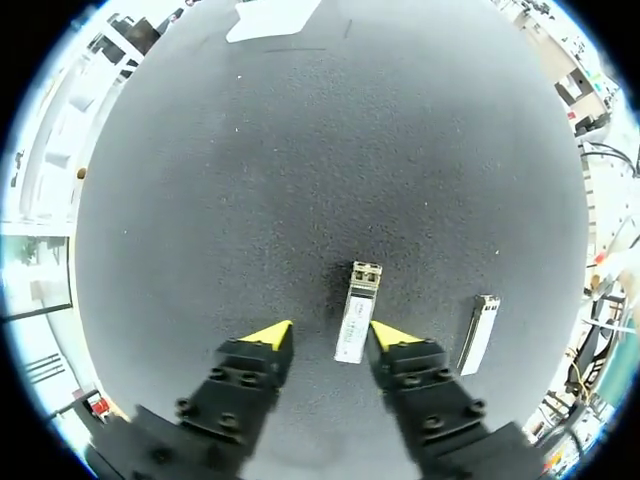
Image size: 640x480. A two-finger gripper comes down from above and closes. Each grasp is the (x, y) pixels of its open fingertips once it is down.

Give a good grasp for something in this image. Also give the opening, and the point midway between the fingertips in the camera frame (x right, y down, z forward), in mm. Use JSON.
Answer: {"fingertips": [[327, 303], [384, 324]], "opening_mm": 35, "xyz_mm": [15, 39, 111]}

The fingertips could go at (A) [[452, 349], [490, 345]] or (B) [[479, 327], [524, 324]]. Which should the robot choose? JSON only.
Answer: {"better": "A", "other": "finger_hits_object"}

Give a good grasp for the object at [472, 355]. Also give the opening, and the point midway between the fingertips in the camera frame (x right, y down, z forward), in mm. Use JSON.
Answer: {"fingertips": [[453, 341], [493, 333]], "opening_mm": 37, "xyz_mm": [98, 63, 107]}

